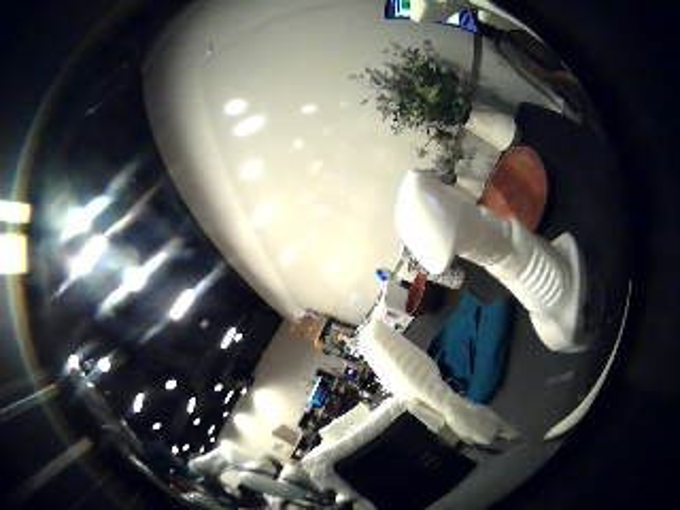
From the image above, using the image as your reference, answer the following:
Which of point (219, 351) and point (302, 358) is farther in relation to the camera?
point (302, 358)

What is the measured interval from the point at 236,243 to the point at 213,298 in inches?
74.01

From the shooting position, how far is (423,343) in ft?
1.64

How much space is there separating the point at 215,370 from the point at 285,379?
2.32 metres

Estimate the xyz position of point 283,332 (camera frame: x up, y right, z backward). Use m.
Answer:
(-3.076, -2.068, -5.446)

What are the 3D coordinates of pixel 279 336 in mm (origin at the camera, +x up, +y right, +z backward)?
(-3215, -2213, -5338)

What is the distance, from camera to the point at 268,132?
0.70 m

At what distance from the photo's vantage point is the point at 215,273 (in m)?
3.14

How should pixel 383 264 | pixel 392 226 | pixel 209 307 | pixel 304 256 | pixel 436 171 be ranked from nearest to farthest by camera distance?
pixel 436 171 < pixel 392 226 < pixel 383 264 < pixel 304 256 < pixel 209 307

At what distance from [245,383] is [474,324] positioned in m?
6.69

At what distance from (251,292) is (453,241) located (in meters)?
5.21

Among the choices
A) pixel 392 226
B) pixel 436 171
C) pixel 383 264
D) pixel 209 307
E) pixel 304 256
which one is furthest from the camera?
pixel 209 307

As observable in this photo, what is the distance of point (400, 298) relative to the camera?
75.1 cm

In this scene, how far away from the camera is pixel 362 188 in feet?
2.51

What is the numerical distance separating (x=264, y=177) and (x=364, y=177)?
2.198 feet

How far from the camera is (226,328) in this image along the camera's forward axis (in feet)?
11.31

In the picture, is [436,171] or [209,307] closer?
[436,171]

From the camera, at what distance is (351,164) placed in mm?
693

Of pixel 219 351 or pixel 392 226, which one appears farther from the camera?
pixel 219 351

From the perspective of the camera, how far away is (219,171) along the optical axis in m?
1.42

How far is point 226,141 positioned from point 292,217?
0.74 m

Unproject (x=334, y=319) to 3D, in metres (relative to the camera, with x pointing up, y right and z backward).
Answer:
(-1.089, -0.067, -2.409)

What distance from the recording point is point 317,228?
3.672 feet
